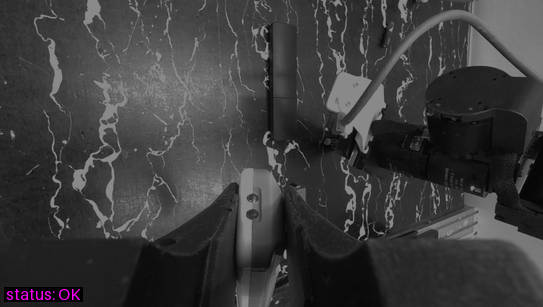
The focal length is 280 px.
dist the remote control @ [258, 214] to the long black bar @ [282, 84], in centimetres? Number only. 27.2
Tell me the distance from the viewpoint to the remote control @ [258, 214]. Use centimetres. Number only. 11.6
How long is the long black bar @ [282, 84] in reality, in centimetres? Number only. 15.1
